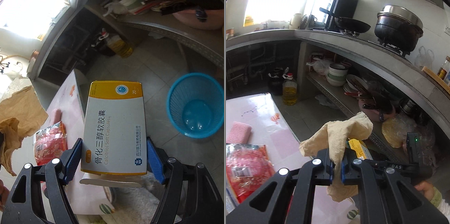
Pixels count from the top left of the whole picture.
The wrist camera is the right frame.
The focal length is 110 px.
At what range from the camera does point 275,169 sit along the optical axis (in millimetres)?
213

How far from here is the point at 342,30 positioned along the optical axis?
2.008ft

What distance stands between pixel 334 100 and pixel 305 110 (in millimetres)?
459

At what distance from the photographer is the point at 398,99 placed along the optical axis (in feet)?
2.462

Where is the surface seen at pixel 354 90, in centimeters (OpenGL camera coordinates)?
(12.3, 15.1, -74.9)

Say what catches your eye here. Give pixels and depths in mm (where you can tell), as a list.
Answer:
- pink rolled cloth [239,133]
- box [359,148]
- red snack wrapper [246,167]
- oil jug [290,91]: 992 mm
- concrete counter [352,46]: 411 mm
- crumpled beige paper napkin [341,136]: 99 mm

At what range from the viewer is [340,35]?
0.430 metres

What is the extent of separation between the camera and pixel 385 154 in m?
0.538

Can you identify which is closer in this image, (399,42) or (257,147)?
(257,147)

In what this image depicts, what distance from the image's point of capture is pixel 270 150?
247 mm

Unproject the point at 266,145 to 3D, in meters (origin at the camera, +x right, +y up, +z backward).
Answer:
(-0.214, -0.098, -0.254)

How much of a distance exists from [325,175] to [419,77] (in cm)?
37.0

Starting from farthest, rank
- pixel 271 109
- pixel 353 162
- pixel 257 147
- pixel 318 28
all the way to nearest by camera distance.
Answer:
pixel 318 28
pixel 271 109
pixel 257 147
pixel 353 162

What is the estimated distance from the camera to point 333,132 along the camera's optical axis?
0.348 ft

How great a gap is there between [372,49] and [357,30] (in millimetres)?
442

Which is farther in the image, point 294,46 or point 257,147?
point 294,46

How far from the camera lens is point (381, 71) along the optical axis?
39.4 centimetres

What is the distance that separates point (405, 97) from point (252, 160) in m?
0.952
